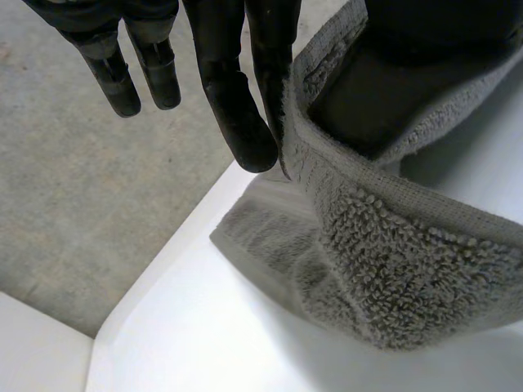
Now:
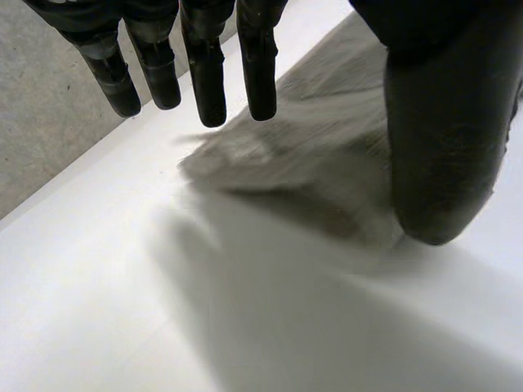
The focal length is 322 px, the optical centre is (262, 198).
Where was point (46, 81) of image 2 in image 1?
[153, 159]
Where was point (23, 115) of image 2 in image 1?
[139, 192]
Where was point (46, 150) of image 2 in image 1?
[159, 218]
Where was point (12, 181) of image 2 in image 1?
[137, 250]
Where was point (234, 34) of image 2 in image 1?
hidden
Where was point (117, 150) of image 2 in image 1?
[221, 212]
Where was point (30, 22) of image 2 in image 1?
[137, 114]
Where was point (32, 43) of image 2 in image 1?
[139, 131]
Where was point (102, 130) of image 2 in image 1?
[201, 191]
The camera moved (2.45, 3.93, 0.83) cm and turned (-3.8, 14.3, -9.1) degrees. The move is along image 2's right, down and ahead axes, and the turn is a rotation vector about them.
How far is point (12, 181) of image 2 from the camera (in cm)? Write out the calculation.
In image 1: (137, 250)
Lens distortion: small
Corrected for the turn = (137, 250) rotated by (3.8, -14.3, 9.1) degrees = (28, 204)
Disparity in y = 204 - 181 = 23 px
Pixels from centre = 204 - 198 = 6 px
Depth = (focal length × move down - pixels from centre × move ahead) / disparity = (322 × 3.93 - 6 × 0.83) / 23 = (1265.46 - 4.98) / 23 = 1260.48 / 23 = 54.8 cm
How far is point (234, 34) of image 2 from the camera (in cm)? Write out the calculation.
In image 1: hidden, so can't triangulate
Depth by eye ≈ 69.9 cm
